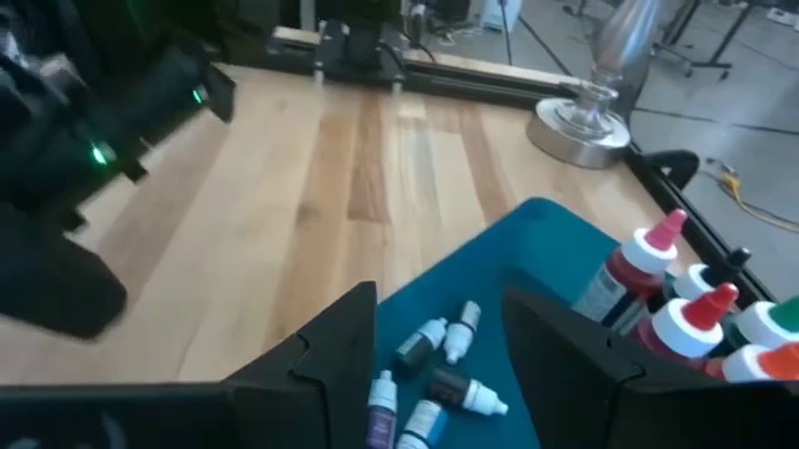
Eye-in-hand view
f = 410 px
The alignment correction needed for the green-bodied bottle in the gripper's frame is 18.1cm to the right and 6.8cm down.
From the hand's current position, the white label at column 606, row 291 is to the right.
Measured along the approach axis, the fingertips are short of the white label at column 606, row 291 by 13.9cm.
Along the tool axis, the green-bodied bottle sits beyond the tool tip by 8.5cm.
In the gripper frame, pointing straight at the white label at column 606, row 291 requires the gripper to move down.
